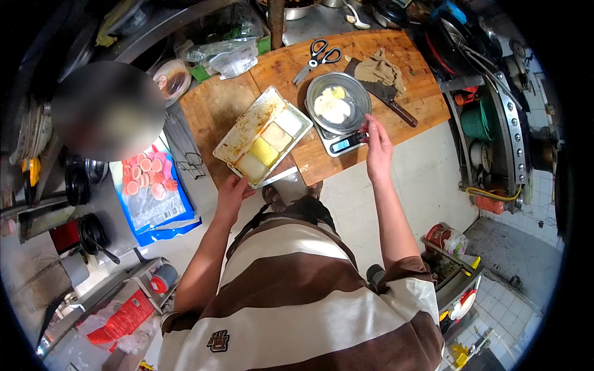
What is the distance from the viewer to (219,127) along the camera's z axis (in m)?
0.481

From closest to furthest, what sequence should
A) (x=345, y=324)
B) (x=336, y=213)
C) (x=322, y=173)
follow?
(x=345, y=324)
(x=322, y=173)
(x=336, y=213)

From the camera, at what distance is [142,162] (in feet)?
1.627

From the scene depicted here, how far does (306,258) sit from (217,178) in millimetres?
330

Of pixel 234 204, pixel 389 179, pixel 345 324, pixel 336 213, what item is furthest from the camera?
pixel 336 213

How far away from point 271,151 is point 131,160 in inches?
19.19

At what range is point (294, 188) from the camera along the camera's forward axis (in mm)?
1315

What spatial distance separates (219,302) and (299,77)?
550 mm

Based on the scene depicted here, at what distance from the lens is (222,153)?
1.346ft

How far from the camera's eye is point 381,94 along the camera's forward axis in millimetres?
457

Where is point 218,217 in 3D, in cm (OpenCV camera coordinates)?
(-13.3, 5.1, 39.6)

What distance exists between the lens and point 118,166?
49.9 centimetres

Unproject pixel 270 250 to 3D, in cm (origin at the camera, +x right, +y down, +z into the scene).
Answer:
(-1.6, 9.6, 31.7)

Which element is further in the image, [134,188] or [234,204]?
[134,188]

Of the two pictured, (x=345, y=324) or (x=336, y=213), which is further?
(x=336, y=213)

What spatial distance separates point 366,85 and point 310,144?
0.871 feet

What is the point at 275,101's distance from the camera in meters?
0.403

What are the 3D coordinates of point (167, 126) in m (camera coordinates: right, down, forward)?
(-0.357, -0.217, 0.498)

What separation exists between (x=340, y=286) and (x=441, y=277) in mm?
1576

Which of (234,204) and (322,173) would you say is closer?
(234,204)

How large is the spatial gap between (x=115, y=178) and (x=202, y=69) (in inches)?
19.70

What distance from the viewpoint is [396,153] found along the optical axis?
1.219 meters

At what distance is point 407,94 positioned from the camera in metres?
0.458
